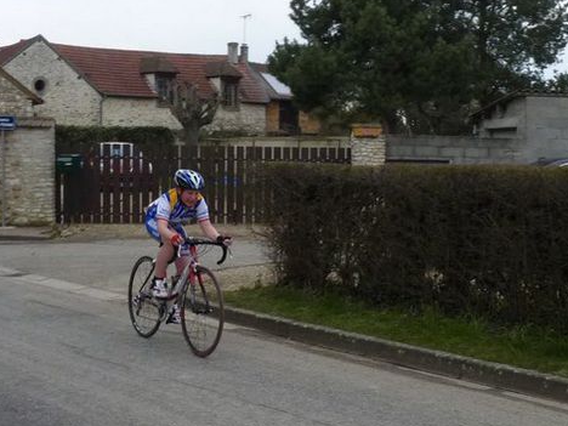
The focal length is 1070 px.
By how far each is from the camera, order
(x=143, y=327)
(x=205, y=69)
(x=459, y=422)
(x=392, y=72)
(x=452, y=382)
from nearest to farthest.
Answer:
(x=459, y=422), (x=452, y=382), (x=143, y=327), (x=392, y=72), (x=205, y=69)

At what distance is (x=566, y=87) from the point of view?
133 feet

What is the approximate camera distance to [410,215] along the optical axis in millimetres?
10412

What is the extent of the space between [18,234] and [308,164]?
10.8m

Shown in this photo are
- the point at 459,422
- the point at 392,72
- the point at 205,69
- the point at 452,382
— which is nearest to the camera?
the point at 459,422

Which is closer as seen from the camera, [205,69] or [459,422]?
[459,422]

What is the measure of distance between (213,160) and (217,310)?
14.1m

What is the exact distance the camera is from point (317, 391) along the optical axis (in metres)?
8.21

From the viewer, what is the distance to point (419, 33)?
125ft

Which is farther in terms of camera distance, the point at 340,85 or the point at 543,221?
the point at 340,85

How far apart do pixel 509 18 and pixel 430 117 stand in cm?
536

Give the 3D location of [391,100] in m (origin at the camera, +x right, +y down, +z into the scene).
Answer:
(3.84, -4.05, 38.20)

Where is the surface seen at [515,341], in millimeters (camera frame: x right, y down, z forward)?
(1970, 1099, 8986)

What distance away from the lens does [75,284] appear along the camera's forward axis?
14944 millimetres

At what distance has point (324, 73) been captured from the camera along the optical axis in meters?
37.4

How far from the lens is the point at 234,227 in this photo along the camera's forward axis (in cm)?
2289

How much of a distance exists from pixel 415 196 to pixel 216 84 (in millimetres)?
51657

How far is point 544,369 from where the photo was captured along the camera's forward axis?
27.1 feet

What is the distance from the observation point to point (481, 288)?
978cm

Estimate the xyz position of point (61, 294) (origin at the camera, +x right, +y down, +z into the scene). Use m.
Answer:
(-2.81, 1.04, 14.00)

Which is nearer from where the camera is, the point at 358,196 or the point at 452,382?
the point at 452,382

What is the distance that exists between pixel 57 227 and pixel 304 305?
11690 millimetres

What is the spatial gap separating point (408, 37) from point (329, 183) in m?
26.8
